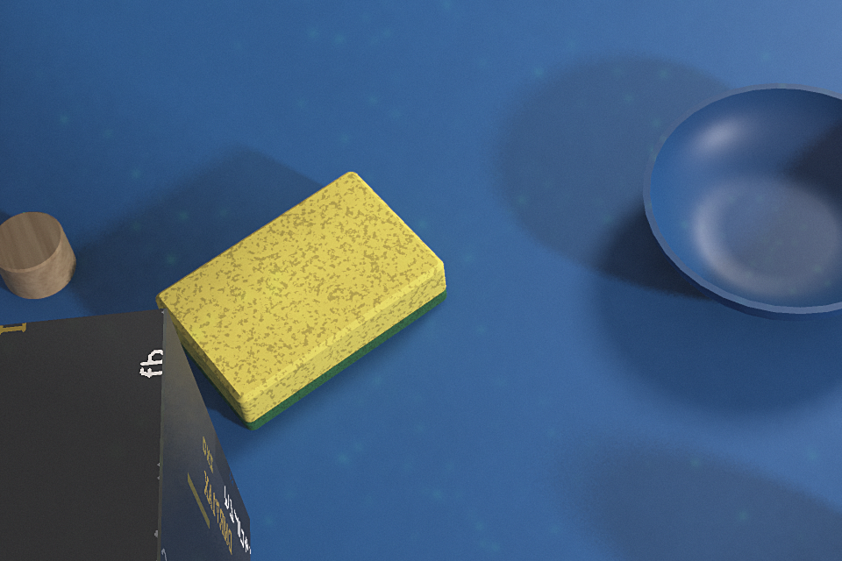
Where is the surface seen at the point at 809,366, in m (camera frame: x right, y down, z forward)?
(0.157, 0.035, 0.626)

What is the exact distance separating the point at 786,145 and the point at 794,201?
0.027 m

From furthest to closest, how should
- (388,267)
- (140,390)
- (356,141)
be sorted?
(356,141), (388,267), (140,390)

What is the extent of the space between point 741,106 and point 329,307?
201mm

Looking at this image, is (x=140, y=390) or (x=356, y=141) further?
(x=356, y=141)

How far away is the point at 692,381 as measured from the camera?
62.7 cm

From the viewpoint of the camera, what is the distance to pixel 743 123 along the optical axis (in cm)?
67.6

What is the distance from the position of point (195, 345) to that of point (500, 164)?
16.5 cm

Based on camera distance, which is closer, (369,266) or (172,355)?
(172,355)

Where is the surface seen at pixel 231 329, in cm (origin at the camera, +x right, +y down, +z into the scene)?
(-7.6, 2.0, 62.7)

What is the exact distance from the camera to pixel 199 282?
0.641m

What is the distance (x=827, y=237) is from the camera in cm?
65.5

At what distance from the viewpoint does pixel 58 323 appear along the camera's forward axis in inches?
18.85

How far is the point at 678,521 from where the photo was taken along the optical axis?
1.946ft

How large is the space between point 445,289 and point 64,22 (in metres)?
0.253

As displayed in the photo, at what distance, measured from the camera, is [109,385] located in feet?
1.526

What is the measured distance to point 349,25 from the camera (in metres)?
0.750
